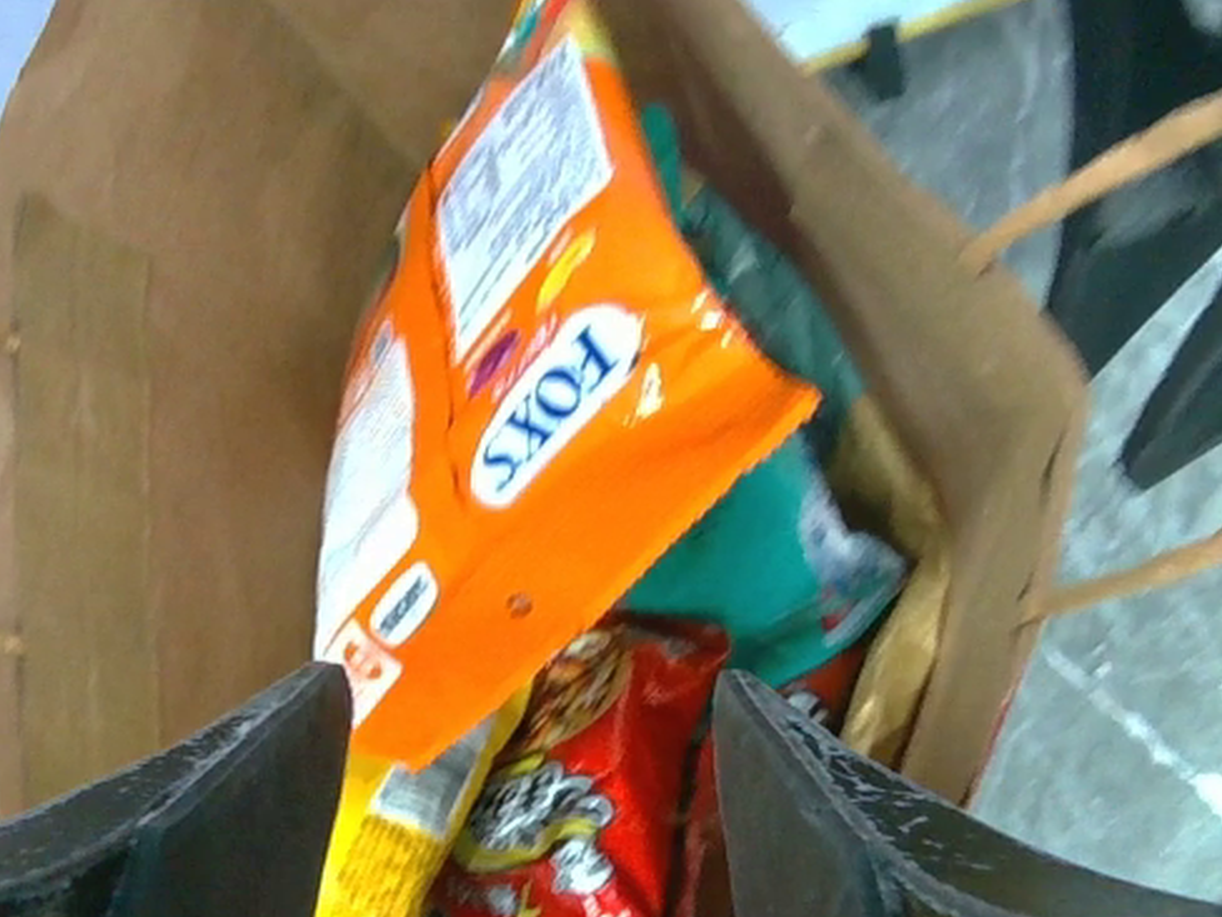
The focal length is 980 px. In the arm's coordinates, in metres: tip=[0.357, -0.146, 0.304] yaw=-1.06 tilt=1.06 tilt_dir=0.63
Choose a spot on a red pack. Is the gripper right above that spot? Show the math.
Red pack: at (547, 908)
Where the gripper would land: (684, 724)
Offset right in the picture: about -0.036 m
Offset up in the picture: about -0.050 m
Picture right, in the arm's axes = (cos(yaw), sin(yaw)) = (cos(-1.06), sin(-1.06)) = (0.489, -0.872)
Picture up, in the arm's axes = (-sin(yaw), cos(yaw)) = (0.872, 0.489)
Move = offset right * picture right + offset up * picture up = -0.036 * (0.489, -0.872) + (-0.050) * (0.872, 0.489) = (-0.061, 0.007) m
Goal = tip + move = (0.357, -0.146) + (-0.061, 0.007) = (0.296, -0.139) m
Length of the move = sqrt((-0.061)^2 + 0.007^2) = 0.061 m
Lined up (within 0.02 m)? 0.061 >= 0.02, so no
